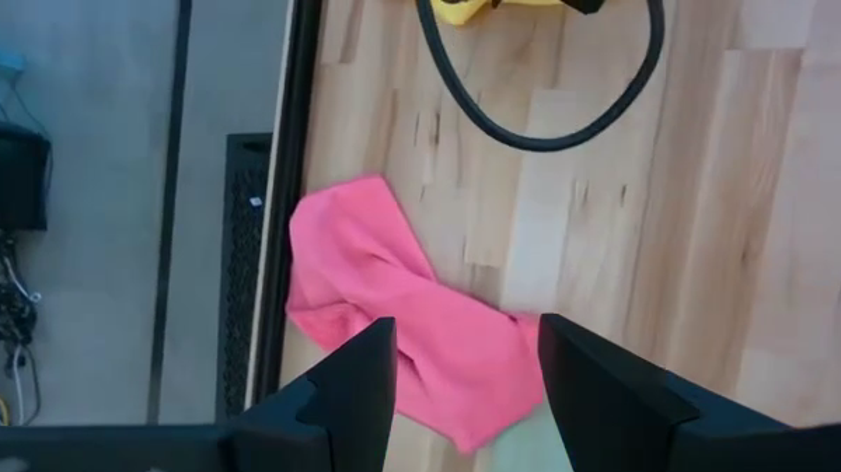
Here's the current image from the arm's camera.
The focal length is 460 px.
Before approaching the pink cloth near <470, 383>, how far must I move horizontally and vertically to be lined up?
Jog 2.8 cm to the right and 17.4 cm down.
How far should I advance the hand so its fingertips are level with the pink cloth near <470, 383>?
Approximately 22.5 cm.
